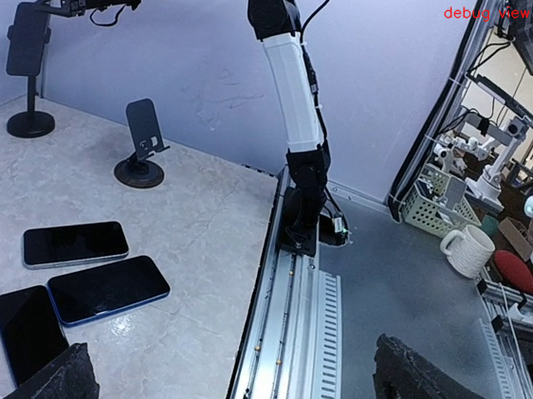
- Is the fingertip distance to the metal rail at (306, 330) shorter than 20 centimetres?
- no
